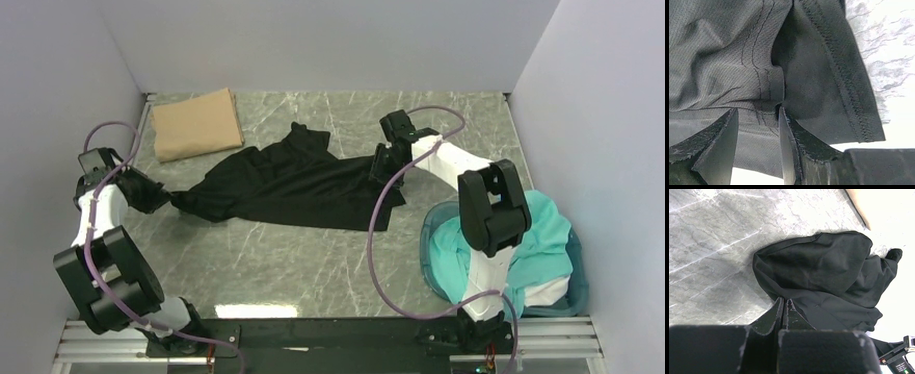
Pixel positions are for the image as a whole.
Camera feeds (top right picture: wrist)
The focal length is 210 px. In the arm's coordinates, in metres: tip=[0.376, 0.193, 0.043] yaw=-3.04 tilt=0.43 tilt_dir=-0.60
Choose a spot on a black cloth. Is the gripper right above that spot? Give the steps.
Black cloth: at (696, 39)
Where the gripper would land: (765, 99)
Error right in the image: about -0.045 m
Error up in the image: about 0.046 m
Image right, in the arm's axes = (cos(yaw), sin(yaw)) = (cos(-3.04), sin(-3.04)) = (-0.995, -0.101)
Image up, in the arm's axes = (-sin(yaw), cos(yaw)) = (0.101, -0.995)
Move = error right * image right + error up * image up = -0.045 * (-0.995, -0.101) + 0.046 * (0.101, -0.995) = (0.049, -0.041) m
Target = tip + move = (0.376, 0.193) + (0.049, -0.041) = (0.425, 0.152) m
Length of the move = sqrt(0.049^2 + (-0.041)^2) = 0.064 m
Lined up (within 0.02 m)? 0.064 >= 0.02, so no
